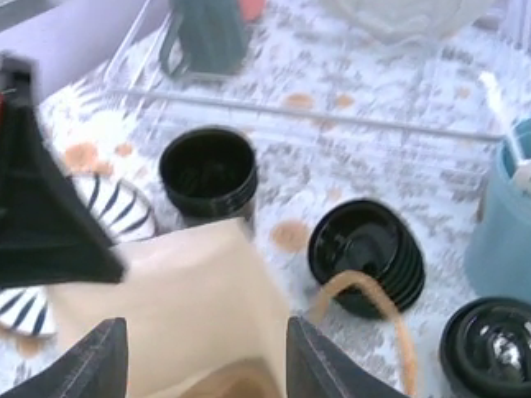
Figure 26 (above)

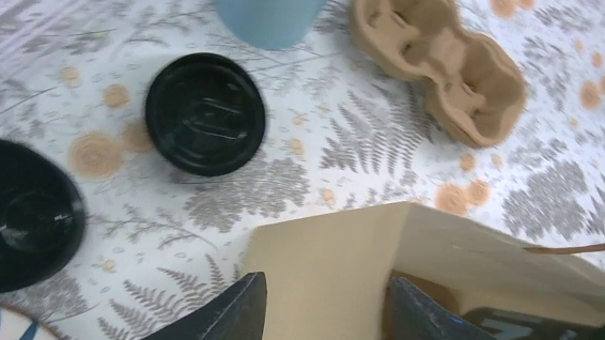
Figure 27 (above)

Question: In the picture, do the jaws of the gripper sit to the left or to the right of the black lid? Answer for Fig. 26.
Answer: left

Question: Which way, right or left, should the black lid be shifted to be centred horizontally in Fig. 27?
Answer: right

